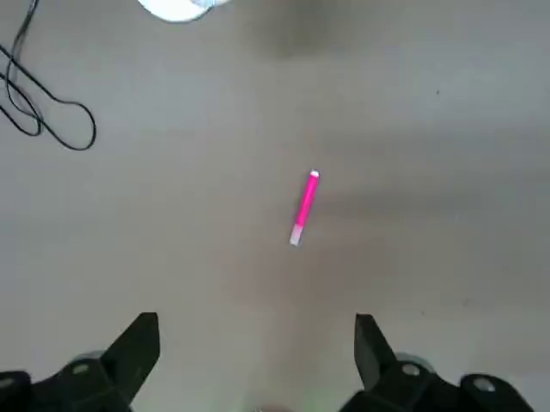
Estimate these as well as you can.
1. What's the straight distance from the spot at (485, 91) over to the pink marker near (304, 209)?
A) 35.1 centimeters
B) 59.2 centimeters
A
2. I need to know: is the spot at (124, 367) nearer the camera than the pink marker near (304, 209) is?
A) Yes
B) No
A
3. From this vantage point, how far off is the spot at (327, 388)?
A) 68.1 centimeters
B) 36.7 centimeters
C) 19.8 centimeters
A
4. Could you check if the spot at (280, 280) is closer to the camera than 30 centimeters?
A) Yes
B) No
B
